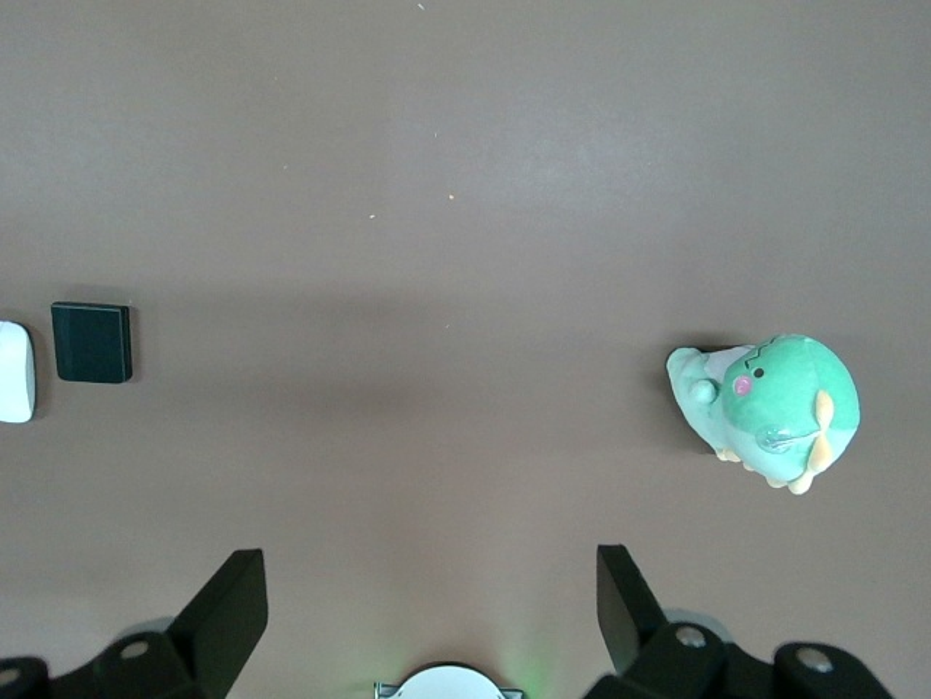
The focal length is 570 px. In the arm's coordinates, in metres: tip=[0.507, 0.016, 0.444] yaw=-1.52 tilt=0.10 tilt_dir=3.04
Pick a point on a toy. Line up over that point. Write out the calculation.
Toy: at (767, 407)
Spot straight below the gripper: (461, 317)
Offset right in the image ≈ 0.252 m
Offset up in the image ≈ -0.050 m
Image right, in the arm's axes = (cos(yaw), sin(yaw)) = (cos(-1.52), sin(-1.52)) = (0.051, -0.999)
Image up, in the arm's axes = (-sin(yaw), cos(yaw)) = (0.999, 0.051)
Move = offset right · image right + offset up · image up = 0.252 · (0.051, -0.999) + (-0.050) · (0.999, 0.051) = (-0.037, -0.254) m
New position = tip + move = (0.507, 0.016) + (-0.037, -0.254) = (0.470, -0.238) m
Distance to move = √((-0.037)² + (-0.254)²) = 0.257 m
Lined up before moving (within 0.02 m)? 0.257 ≥ 0.02, so no
